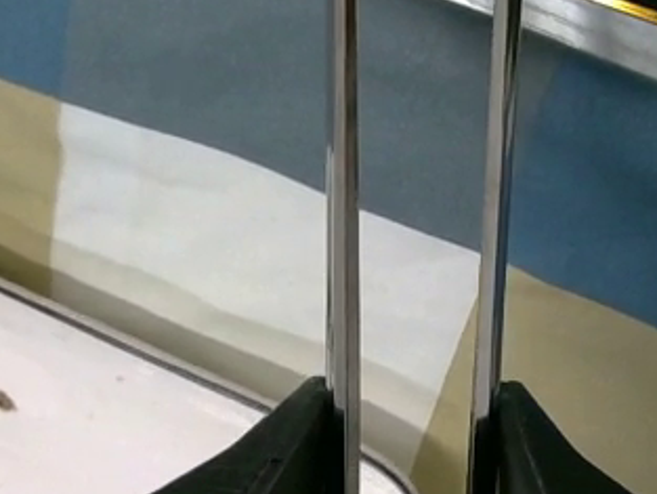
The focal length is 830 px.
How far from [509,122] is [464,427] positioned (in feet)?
0.31

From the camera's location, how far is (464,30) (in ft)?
0.68

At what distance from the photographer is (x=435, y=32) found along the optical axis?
0.21 m

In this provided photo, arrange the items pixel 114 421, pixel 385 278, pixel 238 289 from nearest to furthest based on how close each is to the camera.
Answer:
pixel 385 278 → pixel 238 289 → pixel 114 421

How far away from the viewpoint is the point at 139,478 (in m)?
0.29

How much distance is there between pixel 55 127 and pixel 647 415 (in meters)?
0.20

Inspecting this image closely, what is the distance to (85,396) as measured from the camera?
0.29 metres

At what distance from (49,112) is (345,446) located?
0.17 meters

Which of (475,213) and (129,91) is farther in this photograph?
(129,91)

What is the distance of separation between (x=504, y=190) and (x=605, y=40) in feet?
0.15

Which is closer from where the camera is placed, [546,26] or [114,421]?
[546,26]

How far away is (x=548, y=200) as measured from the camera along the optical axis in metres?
0.21

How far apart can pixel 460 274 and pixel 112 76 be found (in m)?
0.12

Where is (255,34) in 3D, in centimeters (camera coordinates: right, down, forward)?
(-1.9, -5.8, 23.3)

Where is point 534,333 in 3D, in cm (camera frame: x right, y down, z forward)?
(5.8, 2.4, 22.6)

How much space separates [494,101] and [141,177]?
0.378ft

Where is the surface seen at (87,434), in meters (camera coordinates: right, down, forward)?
(-0.082, 0.065, 0.295)

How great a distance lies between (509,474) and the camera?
0.11 metres

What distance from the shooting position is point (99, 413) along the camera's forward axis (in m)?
0.29

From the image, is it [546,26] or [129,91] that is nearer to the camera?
[546,26]

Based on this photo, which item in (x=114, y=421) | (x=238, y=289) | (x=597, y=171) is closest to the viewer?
(x=597, y=171)

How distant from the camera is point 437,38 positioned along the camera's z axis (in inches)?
8.32

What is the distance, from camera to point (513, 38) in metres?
0.20
